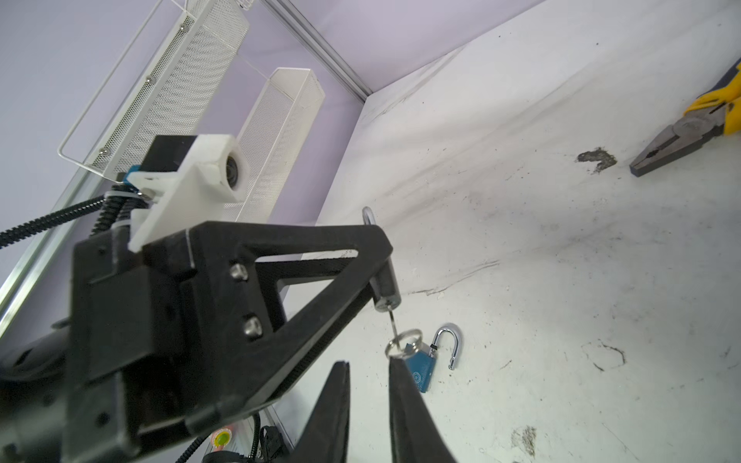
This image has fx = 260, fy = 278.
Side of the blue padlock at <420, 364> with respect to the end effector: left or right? right
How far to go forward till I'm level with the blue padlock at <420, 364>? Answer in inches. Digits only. 5.0
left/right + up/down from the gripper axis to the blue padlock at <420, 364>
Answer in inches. right: 2.5, then down: 6.7
